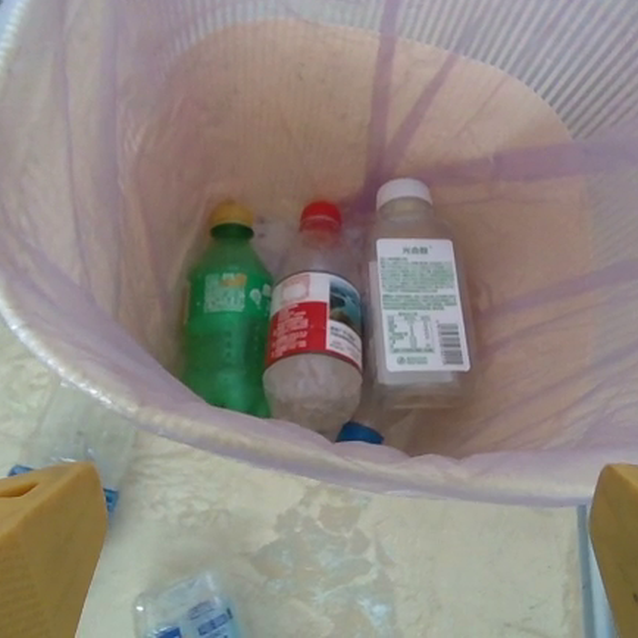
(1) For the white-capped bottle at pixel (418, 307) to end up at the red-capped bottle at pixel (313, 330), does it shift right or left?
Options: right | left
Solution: left
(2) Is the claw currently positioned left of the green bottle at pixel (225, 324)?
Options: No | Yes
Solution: No
